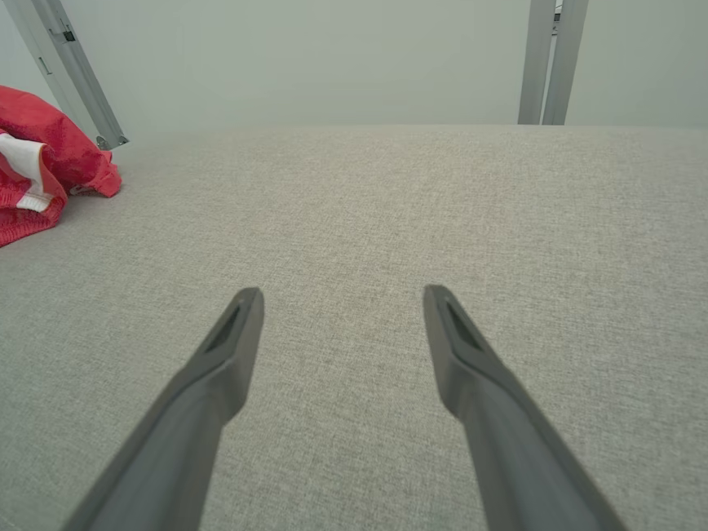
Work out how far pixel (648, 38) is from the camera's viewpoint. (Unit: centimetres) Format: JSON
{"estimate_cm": 57.6}
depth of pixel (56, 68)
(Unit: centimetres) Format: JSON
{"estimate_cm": 84.4}
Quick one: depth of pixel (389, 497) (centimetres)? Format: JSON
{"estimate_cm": 17.0}
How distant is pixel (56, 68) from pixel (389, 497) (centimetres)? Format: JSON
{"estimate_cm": 110.0}
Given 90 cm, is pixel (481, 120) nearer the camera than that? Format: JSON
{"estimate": true}
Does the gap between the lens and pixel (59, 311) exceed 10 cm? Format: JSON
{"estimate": true}
